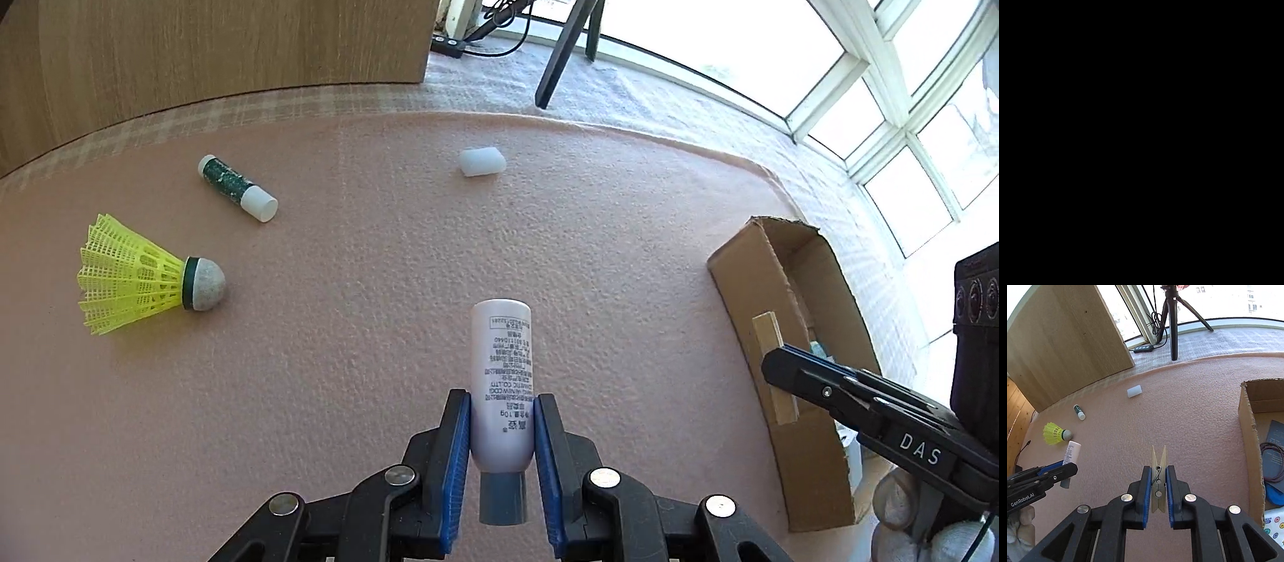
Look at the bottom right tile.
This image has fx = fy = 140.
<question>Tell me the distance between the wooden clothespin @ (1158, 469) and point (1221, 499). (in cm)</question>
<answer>9.8 centimeters</answer>
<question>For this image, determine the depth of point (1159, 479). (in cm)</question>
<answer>10.9 centimeters</answer>
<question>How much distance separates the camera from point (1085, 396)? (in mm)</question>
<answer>399 millimeters</answer>
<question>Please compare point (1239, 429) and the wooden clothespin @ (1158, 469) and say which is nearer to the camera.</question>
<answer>the wooden clothespin @ (1158, 469)</answer>
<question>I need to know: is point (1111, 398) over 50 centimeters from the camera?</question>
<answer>no</answer>
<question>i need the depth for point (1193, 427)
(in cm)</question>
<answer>20.4 centimeters</answer>
